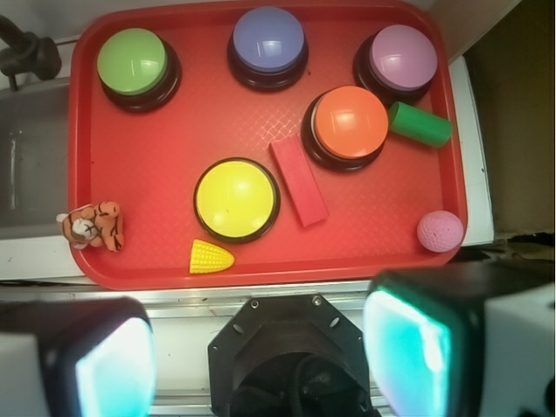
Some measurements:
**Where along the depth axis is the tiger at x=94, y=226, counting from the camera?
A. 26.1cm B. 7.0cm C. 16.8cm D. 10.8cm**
A

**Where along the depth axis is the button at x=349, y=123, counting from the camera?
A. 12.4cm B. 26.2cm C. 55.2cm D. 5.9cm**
B

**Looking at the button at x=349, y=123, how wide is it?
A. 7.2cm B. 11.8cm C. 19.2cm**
A

